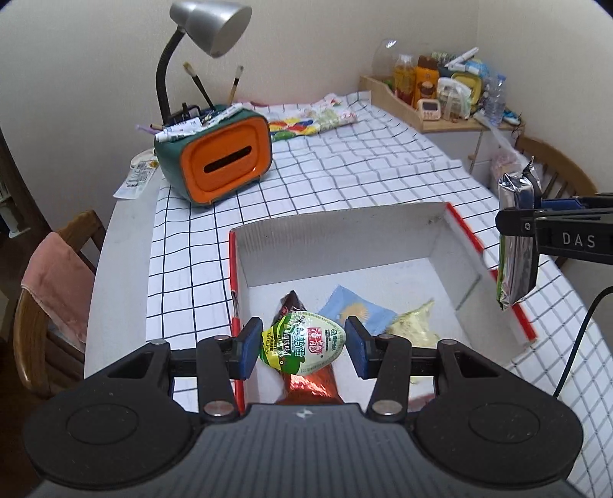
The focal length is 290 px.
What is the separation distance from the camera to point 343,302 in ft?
1.155

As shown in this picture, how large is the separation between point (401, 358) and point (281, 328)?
76mm

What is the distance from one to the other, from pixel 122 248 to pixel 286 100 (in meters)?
0.687

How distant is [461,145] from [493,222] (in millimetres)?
448

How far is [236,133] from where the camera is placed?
459mm

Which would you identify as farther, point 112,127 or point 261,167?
point 112,127

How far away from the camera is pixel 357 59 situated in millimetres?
794

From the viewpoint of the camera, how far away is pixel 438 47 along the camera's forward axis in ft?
2.643

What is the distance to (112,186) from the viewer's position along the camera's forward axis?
2.639ft

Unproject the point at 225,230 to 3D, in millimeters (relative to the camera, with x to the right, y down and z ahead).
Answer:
(-130, -40, 467)

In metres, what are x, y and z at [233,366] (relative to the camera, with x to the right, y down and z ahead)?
(-0.025, 0.041, 0.097)

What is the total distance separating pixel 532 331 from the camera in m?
0.204

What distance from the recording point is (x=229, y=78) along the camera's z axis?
0.740 meters

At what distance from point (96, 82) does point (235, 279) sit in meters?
0.810

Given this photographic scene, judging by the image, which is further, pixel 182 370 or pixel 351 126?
pixel 351 126

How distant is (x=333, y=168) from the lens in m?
0.584

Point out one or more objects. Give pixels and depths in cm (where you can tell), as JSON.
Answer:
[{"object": "blue packet", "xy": [360, 310]}, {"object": "checked table", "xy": [345, 169], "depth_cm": 57.9}, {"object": "egg-shaped snack pack", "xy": [303, 344], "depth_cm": 14.1}, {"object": "red cardboard box", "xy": [452, 245], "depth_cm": 33.7}, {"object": "dark red wrapper", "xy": [310, 383], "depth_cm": 24.6}]

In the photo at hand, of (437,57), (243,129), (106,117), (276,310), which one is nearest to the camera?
(276,310)
